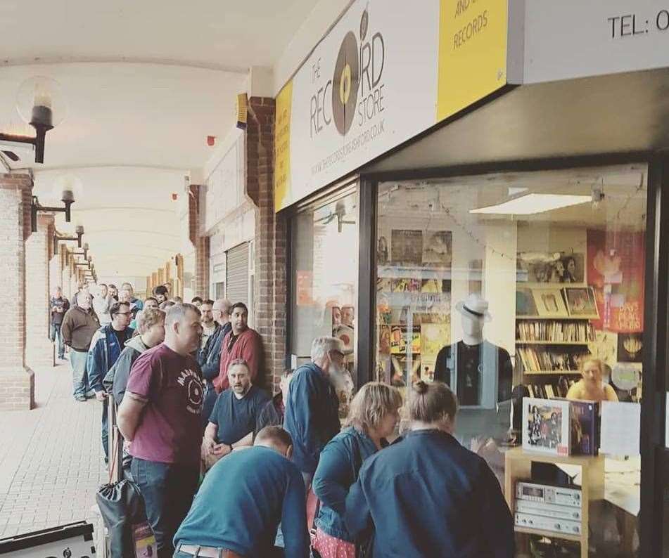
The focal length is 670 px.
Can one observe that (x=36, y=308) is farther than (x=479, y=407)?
Yes

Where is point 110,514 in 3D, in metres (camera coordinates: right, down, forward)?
(-1.10, 1.16, 3.30)

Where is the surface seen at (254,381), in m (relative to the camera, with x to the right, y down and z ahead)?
(-0.76, 0.97, 6.36)

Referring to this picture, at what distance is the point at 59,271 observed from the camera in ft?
64.3

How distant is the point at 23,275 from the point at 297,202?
6.26m

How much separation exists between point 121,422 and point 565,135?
2.78 m

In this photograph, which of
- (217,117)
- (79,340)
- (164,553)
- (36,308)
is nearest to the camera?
(164,553)

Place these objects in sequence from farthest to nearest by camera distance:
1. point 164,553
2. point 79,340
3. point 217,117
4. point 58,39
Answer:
point 79,340 → point 217,117 → point 58,39 → point 164,553

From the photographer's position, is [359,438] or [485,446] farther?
[485,446]

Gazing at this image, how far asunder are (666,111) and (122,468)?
3.55 metres

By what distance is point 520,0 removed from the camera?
2.29 m

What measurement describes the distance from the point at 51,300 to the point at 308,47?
13.2 m

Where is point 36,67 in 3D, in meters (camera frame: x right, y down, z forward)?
(-2.68, -1.91, 6.04)

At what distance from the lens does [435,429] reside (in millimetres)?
2539

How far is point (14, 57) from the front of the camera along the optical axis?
5.82 meters

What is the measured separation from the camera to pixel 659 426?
363 centimetres

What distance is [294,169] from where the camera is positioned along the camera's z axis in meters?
5.54

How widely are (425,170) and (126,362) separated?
2.46 m

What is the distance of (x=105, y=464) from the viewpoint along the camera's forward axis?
22.6 feet

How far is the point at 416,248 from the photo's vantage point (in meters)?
4.67

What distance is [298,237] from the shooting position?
6.39 meters

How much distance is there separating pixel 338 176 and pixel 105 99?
12.6 feet

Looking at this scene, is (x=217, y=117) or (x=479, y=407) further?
(x=217, y=117)
